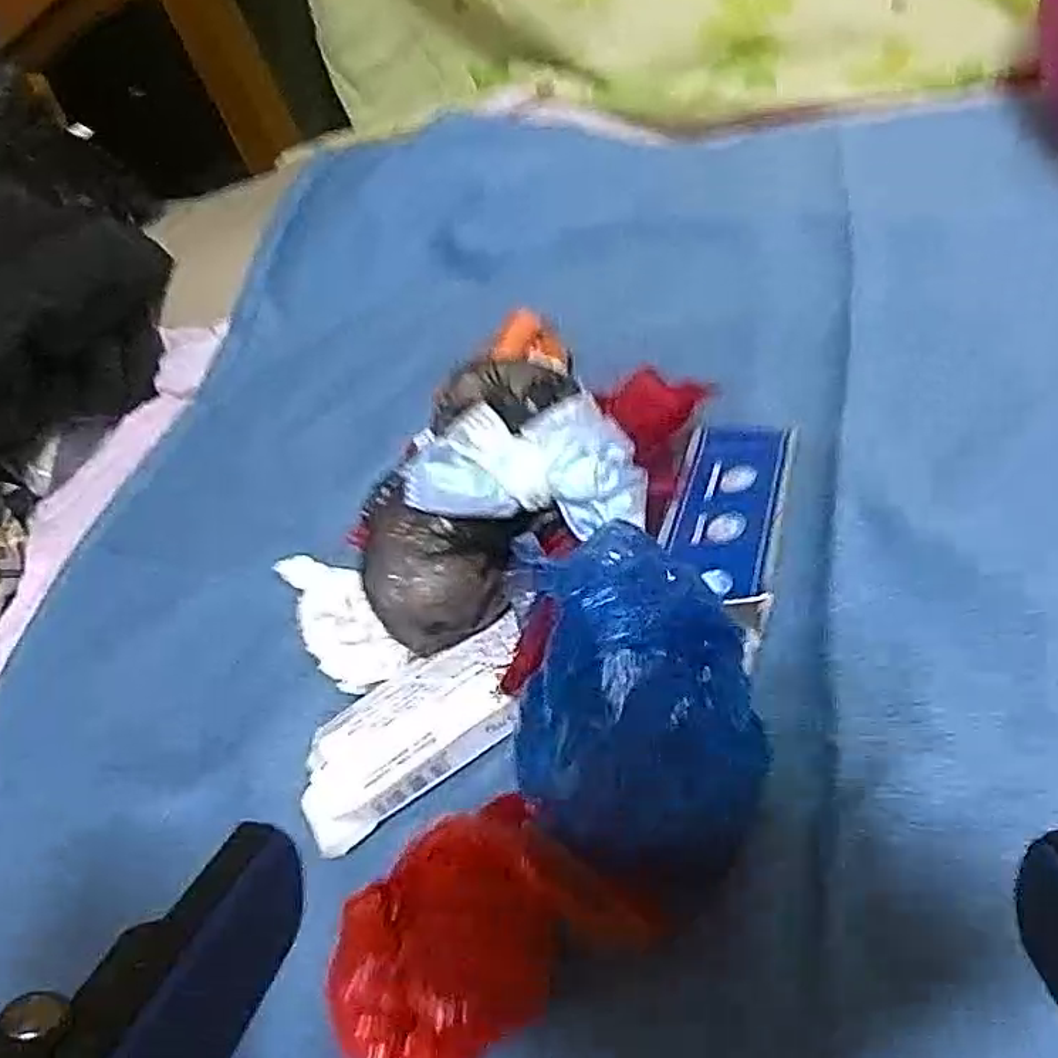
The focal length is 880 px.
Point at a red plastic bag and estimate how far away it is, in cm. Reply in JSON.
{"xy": [448, 959], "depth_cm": 20.7}
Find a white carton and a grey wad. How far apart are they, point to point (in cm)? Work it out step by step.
White carton: pixel (412, 746), depth ~ 28.6 cm
Grey wad: pixel (433, 575), depth ~ 29.1 cm
Offset across the image ~ 5.9 cm
Depth offset = 29.1 - 28.6 = 0.5 cm
Distance = sqrt(offset across the image**2 + depth offset**2) = sqrt(5.9**2 + 0.5**2) = 5.9 cm
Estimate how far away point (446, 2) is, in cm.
84.6
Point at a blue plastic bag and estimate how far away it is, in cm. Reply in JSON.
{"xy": [639, 710], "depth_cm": 19.7}
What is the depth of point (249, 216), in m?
0.782
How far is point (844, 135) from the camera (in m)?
0.589
